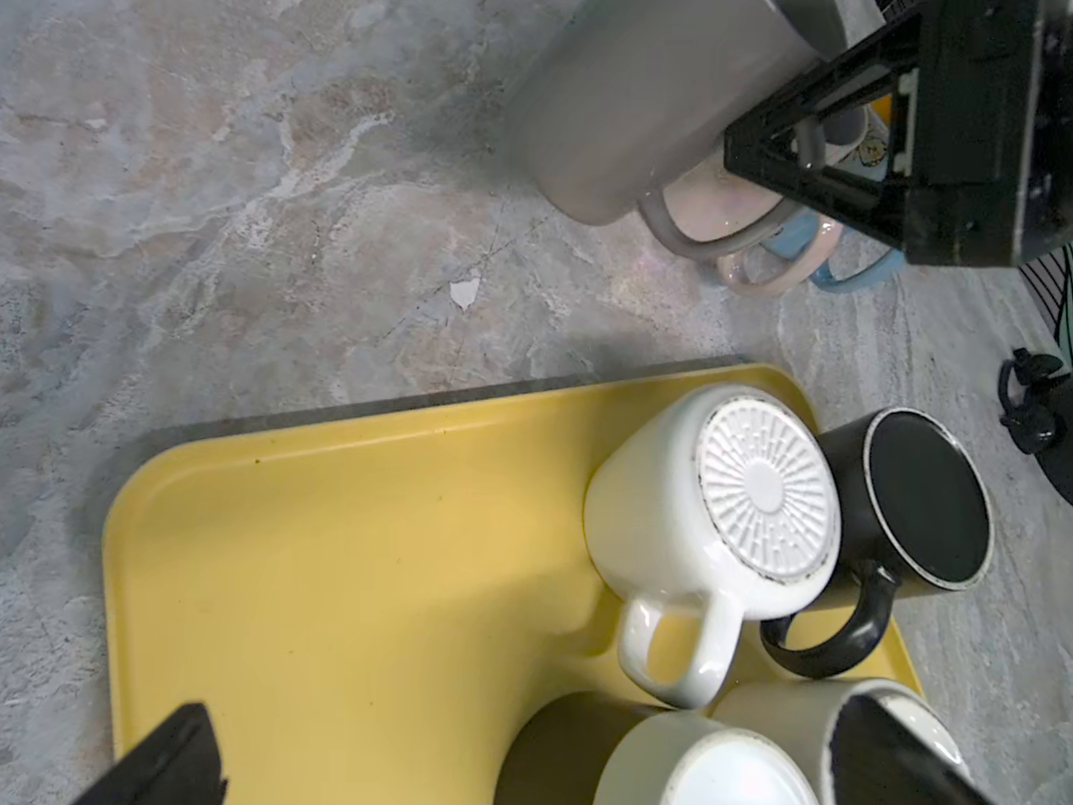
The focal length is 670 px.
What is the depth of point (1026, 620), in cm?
44.9
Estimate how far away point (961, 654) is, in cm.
41.4
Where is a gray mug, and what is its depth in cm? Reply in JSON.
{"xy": [706, 17], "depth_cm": 22.4}
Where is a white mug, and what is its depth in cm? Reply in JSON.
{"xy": [712, 516], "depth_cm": 26.1}
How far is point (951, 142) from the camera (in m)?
0.168
